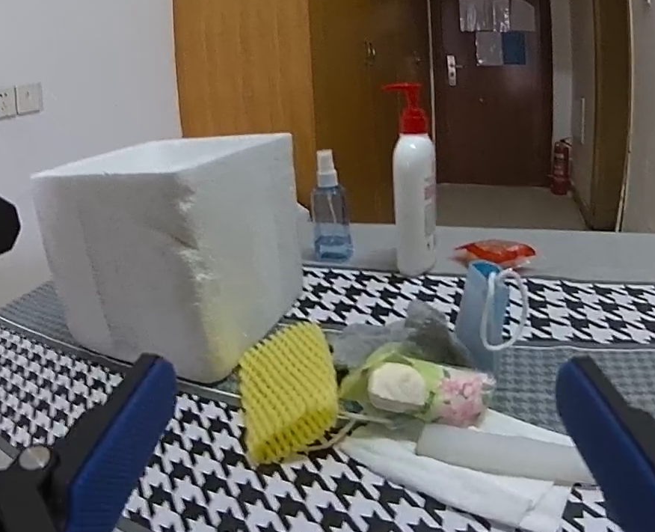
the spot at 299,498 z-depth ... 22.8 cm
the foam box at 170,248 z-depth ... 28.9 cm
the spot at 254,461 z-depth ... 25.5 cm
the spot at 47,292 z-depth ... 50.5 cm
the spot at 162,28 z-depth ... 151.3 cm
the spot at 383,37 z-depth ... 223.9 cm
